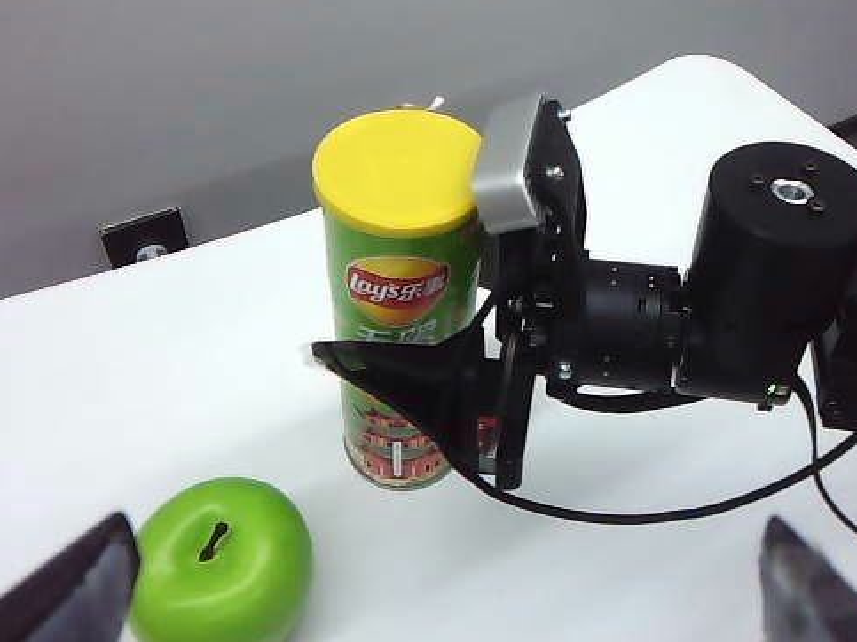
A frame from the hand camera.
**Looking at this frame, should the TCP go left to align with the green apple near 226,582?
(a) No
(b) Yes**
b

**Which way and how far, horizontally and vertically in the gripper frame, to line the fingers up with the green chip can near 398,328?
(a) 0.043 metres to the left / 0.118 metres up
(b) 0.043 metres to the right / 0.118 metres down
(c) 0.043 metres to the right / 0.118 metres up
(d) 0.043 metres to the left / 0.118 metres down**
d

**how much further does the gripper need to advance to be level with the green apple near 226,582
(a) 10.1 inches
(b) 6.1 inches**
b

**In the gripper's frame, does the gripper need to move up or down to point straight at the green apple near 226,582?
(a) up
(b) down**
b

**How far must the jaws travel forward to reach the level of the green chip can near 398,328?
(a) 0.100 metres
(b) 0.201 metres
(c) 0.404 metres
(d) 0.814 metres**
b

